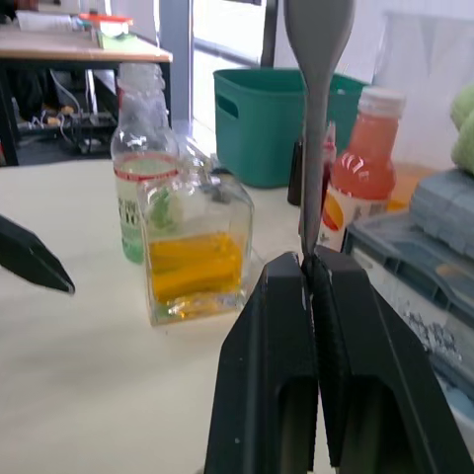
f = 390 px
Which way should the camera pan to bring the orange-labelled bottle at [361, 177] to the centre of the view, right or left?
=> right
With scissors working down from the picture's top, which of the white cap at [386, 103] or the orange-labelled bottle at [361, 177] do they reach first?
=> the white cap
